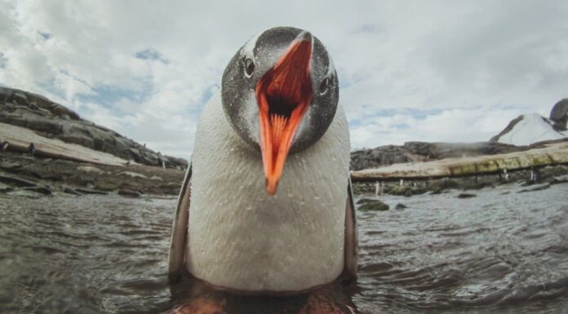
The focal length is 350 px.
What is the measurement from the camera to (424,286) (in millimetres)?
2529

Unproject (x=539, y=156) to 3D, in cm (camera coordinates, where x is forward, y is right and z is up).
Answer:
(1636, 1182, 4)

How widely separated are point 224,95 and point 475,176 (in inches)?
909

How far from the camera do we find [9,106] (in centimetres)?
2923

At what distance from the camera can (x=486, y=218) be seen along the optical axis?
5664 millimetres

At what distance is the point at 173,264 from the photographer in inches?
101

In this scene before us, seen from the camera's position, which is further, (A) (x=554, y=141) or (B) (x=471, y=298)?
(A) (x=554, y=141)

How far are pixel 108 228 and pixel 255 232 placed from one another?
10.3 feet

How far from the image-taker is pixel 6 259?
246cm

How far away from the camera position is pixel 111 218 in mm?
5289

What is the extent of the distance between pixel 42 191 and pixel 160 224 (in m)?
3.78

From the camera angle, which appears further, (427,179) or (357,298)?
(427,179)

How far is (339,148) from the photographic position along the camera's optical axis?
2.38 m

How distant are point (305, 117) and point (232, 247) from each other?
0.99 m

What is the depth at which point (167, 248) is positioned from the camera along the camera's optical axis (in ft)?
12.1

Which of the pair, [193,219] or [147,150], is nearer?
[193,219]

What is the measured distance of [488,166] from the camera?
17734 millimetres

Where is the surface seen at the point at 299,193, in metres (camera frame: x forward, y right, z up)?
(2.07, 0.09, -0.21)

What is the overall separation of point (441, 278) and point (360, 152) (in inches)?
1791

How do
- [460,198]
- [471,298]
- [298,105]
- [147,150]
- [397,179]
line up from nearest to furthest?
[298,105]
[471,298]
[460,198]
[397,179]
[147,150]

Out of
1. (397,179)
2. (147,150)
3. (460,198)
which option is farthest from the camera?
(147,150)

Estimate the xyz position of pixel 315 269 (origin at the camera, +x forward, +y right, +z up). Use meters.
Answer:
(2.23, 0.20, -0.71)

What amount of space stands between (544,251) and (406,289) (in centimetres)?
135
